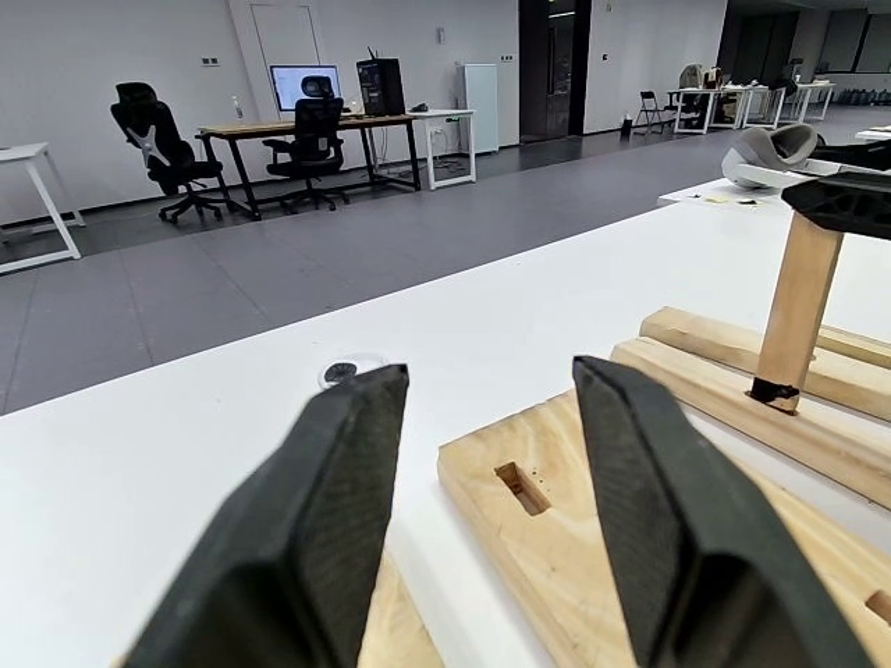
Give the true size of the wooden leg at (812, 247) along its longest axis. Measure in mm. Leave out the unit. 108
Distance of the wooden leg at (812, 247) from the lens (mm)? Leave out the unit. 229
